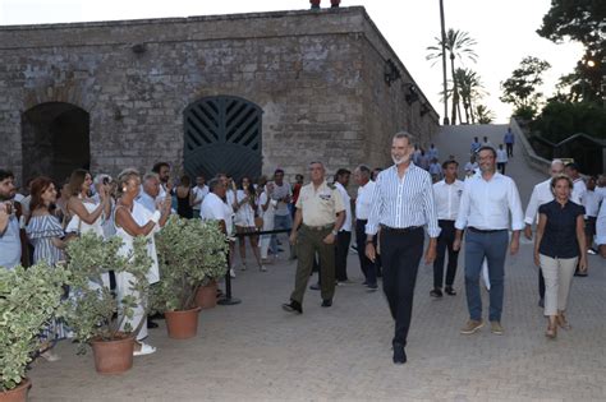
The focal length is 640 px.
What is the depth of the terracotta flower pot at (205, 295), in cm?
769.1
